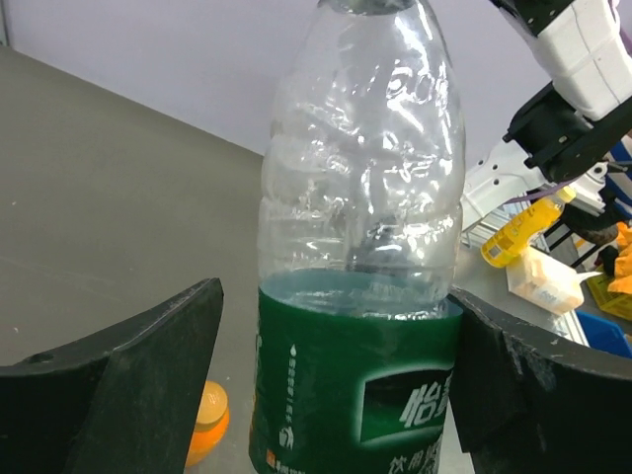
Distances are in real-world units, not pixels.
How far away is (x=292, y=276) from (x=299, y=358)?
20 millimetres

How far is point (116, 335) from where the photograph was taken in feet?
0.297

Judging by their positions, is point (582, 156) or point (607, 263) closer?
point (582, 156)

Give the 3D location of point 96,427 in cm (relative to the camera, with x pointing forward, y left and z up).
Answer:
(6.8, 4.0, -3.4)

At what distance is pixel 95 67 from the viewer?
73.7cm

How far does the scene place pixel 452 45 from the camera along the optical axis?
0.659 m

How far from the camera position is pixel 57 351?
7.7cm

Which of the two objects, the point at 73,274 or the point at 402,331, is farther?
the point at 73,274

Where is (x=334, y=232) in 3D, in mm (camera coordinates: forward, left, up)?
(92, -3, 1)

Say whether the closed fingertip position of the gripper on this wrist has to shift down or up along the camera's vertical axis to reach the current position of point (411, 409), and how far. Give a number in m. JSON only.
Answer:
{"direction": "down", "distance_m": 0.024}

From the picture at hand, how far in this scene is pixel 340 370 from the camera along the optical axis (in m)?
0.089

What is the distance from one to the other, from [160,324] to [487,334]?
0.081 meters

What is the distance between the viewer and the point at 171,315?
103mm

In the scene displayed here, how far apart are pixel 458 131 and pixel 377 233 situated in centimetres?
3.4

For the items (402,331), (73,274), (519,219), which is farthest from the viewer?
(519,219)

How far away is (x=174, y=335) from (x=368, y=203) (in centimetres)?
6.1

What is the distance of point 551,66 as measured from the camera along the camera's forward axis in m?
0.337

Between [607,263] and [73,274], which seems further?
[607,263]

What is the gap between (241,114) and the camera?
76.4 centimetres

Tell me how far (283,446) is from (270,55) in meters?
0.707

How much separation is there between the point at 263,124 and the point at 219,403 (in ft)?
1.868

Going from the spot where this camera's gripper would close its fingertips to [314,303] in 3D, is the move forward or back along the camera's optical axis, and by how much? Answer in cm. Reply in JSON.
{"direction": "back", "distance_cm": 5.8}

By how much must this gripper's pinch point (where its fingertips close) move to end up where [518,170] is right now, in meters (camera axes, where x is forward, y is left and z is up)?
(0.305, -0.233, 0.099)

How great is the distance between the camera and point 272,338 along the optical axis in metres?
0.097

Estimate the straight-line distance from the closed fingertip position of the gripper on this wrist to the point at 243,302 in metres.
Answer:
0.433

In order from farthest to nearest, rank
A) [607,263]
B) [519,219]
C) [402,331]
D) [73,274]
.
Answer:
1. [607,263]
2. [519,219]
3. [73,274]
4. [402,331]

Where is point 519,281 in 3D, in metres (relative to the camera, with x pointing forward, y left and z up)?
(0.814, -0.422, -0.094)
